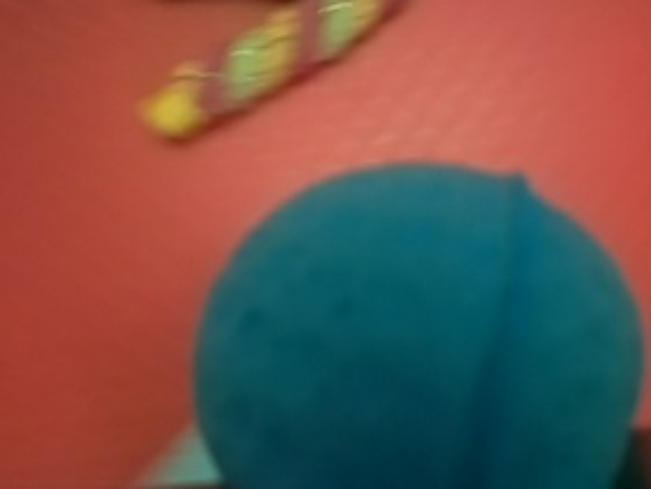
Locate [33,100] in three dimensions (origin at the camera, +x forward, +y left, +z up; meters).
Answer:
(0.259, 0.094, 0.046)

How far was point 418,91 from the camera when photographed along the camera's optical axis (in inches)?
9.74

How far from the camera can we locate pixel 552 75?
0.244 metres

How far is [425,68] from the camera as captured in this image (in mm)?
247

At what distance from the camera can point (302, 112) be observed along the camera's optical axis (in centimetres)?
25.1

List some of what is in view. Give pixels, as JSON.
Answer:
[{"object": "small round blue crocheted ball", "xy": [415, 420]}]

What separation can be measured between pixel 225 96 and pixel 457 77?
2.90 inches

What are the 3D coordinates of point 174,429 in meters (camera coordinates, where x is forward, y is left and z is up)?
(0.251, 0.048, -0.059)

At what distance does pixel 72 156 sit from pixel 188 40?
5.2 cm

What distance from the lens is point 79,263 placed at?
0.256 metres

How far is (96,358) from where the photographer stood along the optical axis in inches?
10.02

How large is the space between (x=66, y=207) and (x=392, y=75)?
11.3 cm

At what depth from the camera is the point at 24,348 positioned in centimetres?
25.7

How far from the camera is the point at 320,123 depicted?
25.0 centimetres

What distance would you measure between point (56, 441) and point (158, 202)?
83 millimetres
